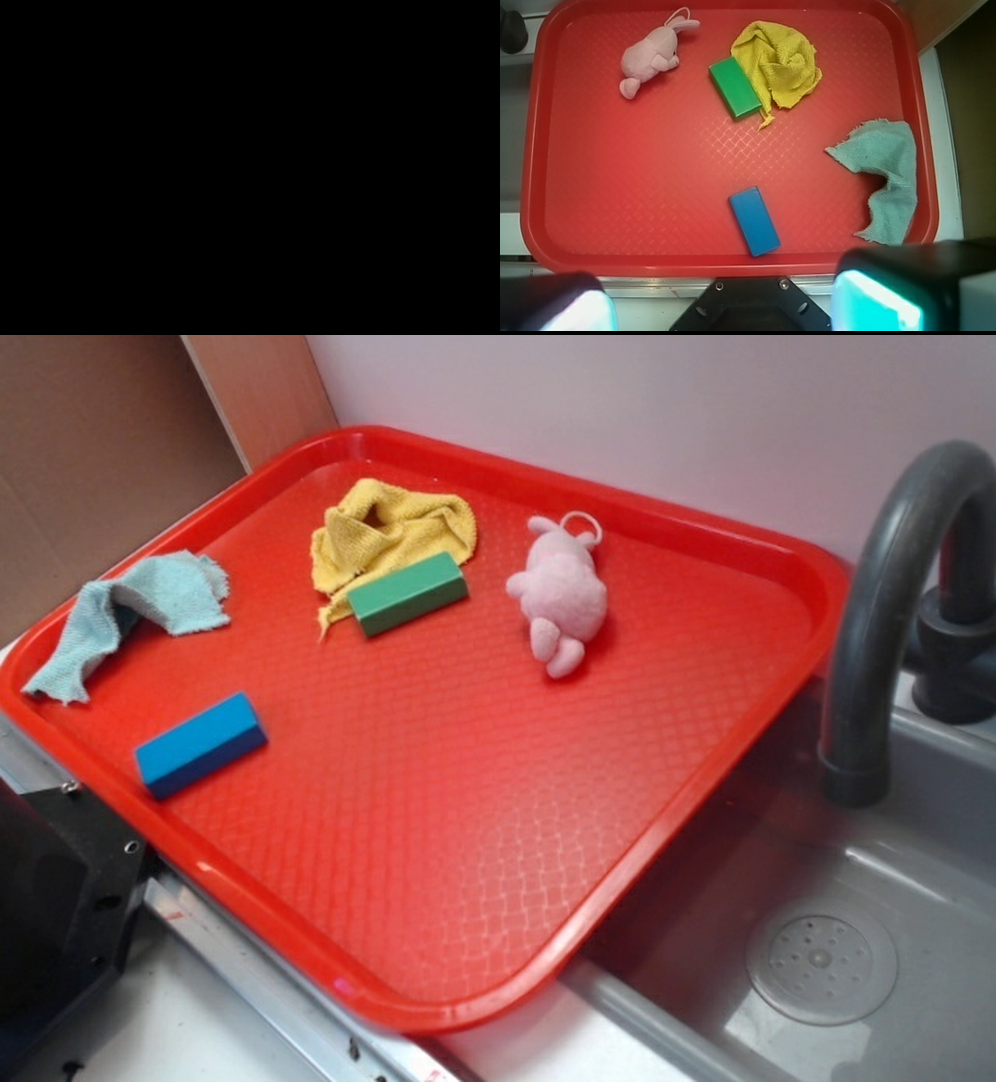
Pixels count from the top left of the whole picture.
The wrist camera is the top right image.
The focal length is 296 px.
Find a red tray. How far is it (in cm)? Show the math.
Pixel: (635, 224)
Endpoints: (527, 132), (927, 132)
Size in pixels = 927 − 527 = 400 px
Physical size ≈ 40.2 cm
Depth = focal length × physical size / size in pixels = 296 × 40.2 / 400 = 29.7 cm
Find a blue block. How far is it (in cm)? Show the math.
Pixel: (754, 219)
Endpoints: (742, 191), (768, 253)
Size in pixels = √((768 − 742)² + (253 − 191)²) = 67 px
Physical size ≈ 6.1 cm
Depth = focal length × physical size / size in pixels = 296 × 6.1 / 67 = 26.9 cm
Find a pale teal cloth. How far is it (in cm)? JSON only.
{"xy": [902, 168], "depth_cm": 27.2}
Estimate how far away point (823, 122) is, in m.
0.301
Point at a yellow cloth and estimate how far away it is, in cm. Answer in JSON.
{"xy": [781, 62], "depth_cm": 26.3}
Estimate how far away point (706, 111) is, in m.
0.300
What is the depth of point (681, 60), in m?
0.307
